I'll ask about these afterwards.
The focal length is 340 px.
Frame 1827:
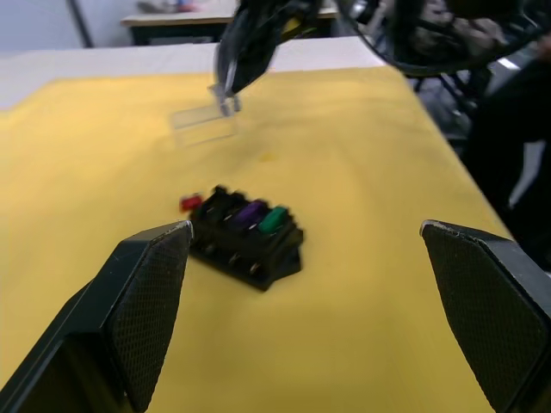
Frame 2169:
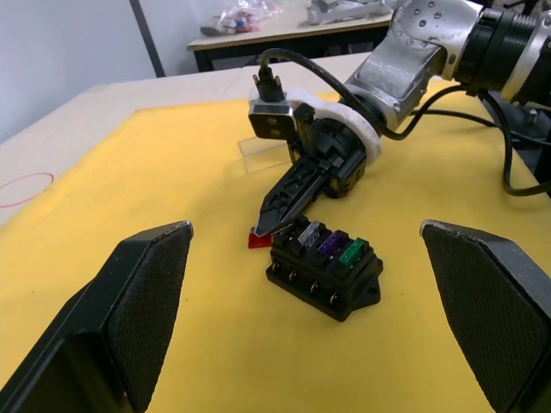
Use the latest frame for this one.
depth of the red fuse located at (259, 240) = 0.249 meters
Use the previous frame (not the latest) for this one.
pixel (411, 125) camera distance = 0.320 meters
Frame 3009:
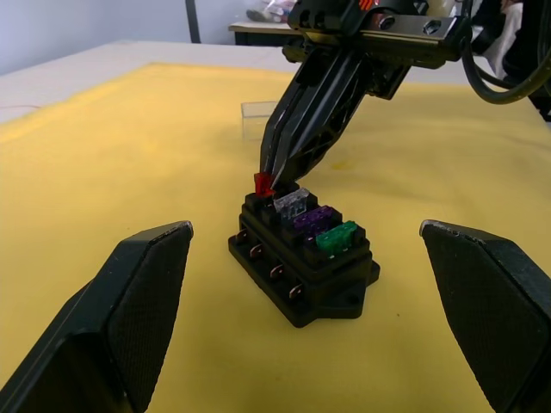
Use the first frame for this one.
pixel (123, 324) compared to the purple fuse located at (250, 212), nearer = pixel (123, 324)
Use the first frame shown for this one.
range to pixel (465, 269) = 0.079 meters
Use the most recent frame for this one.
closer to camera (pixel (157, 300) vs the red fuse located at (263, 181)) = pixel (157, 300)
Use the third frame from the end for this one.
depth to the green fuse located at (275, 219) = 0.179 meters
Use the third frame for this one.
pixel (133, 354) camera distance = 0.065 meters
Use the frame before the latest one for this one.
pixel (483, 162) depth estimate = 0.281 meters
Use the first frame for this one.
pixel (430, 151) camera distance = 0.285 meters
